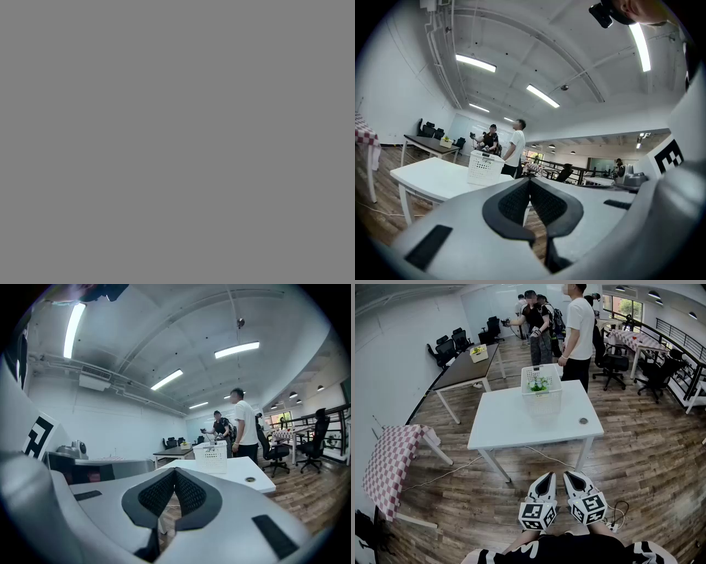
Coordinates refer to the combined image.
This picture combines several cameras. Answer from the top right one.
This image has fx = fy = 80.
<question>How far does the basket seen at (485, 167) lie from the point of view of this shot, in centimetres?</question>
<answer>50.5 cm.</answer>
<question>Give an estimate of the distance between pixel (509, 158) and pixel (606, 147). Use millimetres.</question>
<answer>7327 mm.</answer>
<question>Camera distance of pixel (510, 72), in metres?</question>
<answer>2.559 m.</answer>
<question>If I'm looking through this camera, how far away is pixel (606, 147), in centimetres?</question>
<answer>505.1 cm.</answer>
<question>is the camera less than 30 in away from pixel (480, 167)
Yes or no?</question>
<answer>Yes.</answer>
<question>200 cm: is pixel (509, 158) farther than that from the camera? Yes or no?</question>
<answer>No.</answer>
